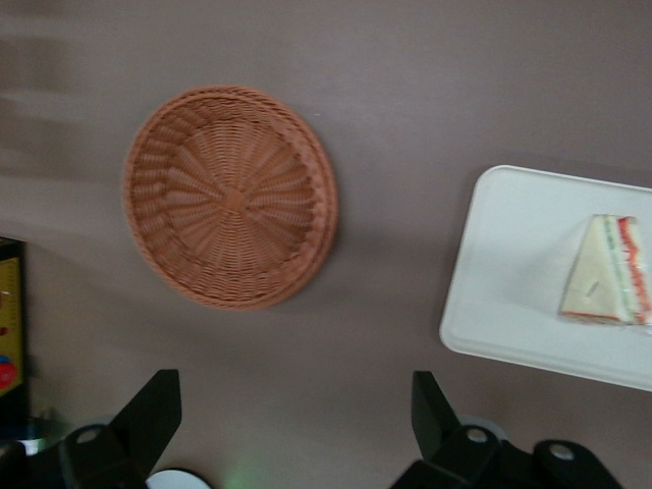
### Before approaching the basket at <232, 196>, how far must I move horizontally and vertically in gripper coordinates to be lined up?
Shift 11.9 cm to the left and 6.1 cm up.

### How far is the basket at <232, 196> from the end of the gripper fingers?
About 42.4 cm from the basket at <232, 196>.

